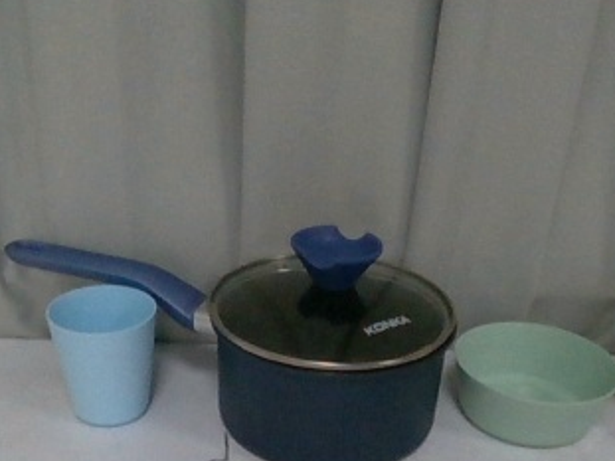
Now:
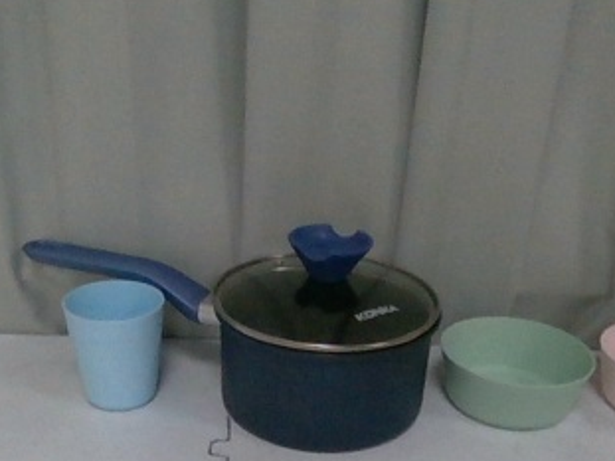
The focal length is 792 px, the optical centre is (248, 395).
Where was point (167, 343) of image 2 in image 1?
[160, 350]
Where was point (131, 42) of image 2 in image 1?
[118, 27]
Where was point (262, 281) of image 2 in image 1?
[261, 287]
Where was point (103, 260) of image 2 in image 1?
[91, 263]
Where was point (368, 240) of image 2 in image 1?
[377, 244]
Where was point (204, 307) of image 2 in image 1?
[200, 315]
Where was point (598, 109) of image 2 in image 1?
out of view
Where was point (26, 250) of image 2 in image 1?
[9, 251]
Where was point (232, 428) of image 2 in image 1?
[230, 446]
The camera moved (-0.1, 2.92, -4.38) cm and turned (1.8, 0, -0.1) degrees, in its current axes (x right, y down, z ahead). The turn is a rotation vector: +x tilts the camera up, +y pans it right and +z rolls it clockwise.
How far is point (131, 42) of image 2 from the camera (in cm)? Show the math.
In image 1: (118, 27)
Lens distortion: small
Corrected for the turn = (118, 27) rotated by (-1.8, 0, 0.1) degrees = (120, 57)
Parallax in y = 57 - 42 = 15 px
Pixels from centre = 57 - 395 = -338 px
Depth = (focal length * move down - pixels from centre * move ahead) / parallax = (792 * 2.92 - (-338) * (-4.38)) / 15 = (2312.64 - 1480.44) / 15 = 832.2 / 15 = 55.5 cm
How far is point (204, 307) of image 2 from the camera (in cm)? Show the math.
In image 1: (200, 315)
Lens distortion: small
Corrected for the turn = (200, 315) rotated by (-1.8, 0, 0.1) degrees = (200, 340)
Parallax in y = 340 - 307 = 33 px
Pixels from centre = 340 - 395 = -55 px
Depth = (focal length * move down - pixels from centre * move ahead) / parallax = (792 * 2.92 - (-55) * (-4.38)) / 33 = (2312.64 - 240.9) / 33 = 2071.74 / 33 = 62.8 cm
